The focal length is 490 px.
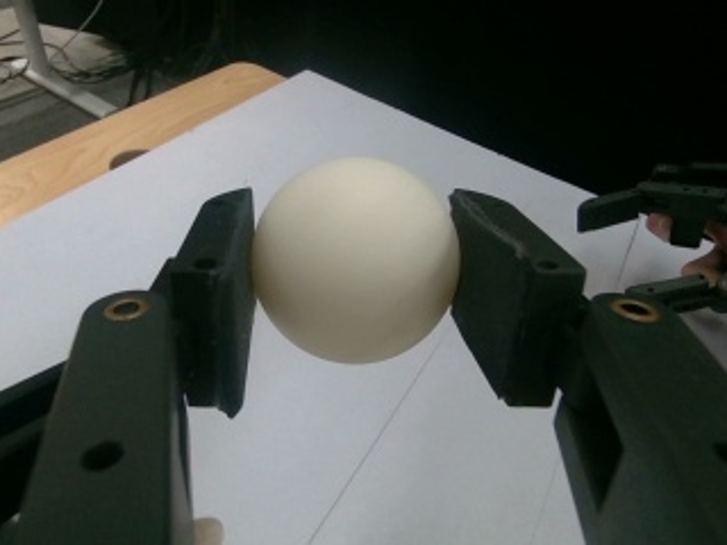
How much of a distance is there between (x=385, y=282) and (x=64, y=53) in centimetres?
239.2

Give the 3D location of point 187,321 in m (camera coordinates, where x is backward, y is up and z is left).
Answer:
(-0.080, -0.008, 0.029)

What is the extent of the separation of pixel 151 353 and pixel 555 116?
112.8cm

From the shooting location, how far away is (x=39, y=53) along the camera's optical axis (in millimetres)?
1666

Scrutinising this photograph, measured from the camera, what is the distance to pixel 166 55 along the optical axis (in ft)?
5.766

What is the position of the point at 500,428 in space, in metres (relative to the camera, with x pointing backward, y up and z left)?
(-0.302, -0.093, -0.081)

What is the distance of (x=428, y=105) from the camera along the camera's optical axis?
1295 millimetres

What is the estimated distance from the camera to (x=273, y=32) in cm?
151.5

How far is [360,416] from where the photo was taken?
288mm

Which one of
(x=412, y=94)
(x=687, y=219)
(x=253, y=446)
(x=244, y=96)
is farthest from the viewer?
(x=412, y=94)

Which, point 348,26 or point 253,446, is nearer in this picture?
point 253,446

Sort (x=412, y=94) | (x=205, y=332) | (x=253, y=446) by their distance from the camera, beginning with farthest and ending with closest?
(x=412, y=94) → (x=253, y=446) → (x=205, y=332)

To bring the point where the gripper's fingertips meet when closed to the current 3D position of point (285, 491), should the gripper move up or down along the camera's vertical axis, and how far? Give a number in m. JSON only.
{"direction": "down", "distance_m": 0.117}

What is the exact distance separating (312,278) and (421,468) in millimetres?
211

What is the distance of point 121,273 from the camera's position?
1.072 feet

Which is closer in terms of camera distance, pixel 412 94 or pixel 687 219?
pixel 687 219

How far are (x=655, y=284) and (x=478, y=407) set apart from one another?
125 mm

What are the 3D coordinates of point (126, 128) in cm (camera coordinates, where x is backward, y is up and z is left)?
(-48.7, 14.9, 24.5)

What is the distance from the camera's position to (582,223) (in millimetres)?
374

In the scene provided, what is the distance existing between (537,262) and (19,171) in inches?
18.87

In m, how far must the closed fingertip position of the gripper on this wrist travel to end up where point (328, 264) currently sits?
0.013

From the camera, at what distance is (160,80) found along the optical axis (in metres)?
1.900

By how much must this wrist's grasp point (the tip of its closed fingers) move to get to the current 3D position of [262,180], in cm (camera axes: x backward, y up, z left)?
(-32.4, 7.7, 8.5)

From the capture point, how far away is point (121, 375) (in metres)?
0.061

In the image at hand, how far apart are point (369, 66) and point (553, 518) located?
1330 mm

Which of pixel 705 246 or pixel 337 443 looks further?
pixel 705 246

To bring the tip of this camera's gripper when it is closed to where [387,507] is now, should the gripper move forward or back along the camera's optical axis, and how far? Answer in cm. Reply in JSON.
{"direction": "forward", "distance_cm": 14.7}
